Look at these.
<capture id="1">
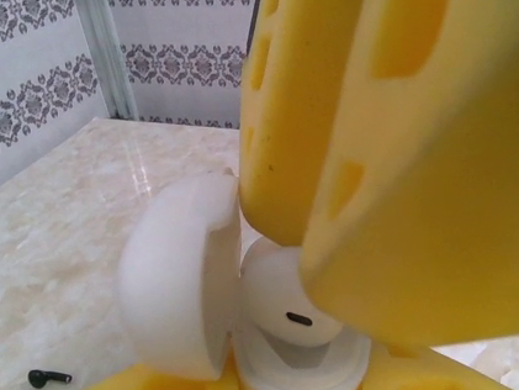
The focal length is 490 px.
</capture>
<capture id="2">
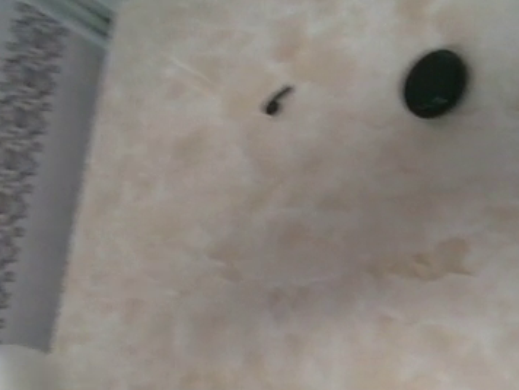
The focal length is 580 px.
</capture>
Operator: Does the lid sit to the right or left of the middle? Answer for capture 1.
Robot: Left
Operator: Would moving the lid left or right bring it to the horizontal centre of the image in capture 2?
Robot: Right
